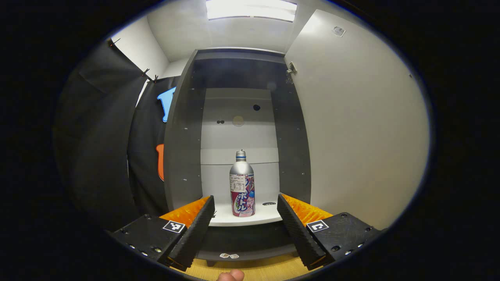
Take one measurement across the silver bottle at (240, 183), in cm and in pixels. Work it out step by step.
Physical size ≈ 5.9 cm
Endpoints: (229, 184), (254, 182)
Size in pixels = √((254 - 229)² + (184 - 182)²) = 25 px
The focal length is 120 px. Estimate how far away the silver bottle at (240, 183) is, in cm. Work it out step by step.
Depth = focal length · physical size / size in pixels = 120 · 5.9 / 25 = 28.3 cm
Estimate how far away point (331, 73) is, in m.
0.189
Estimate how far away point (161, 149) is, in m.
0.627
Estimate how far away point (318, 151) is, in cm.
26.9
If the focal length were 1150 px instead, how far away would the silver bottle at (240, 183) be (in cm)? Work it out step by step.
Depth = focal length · physical size / size in pixels = 1150 · 5.9 / 25 = 271.4 cm
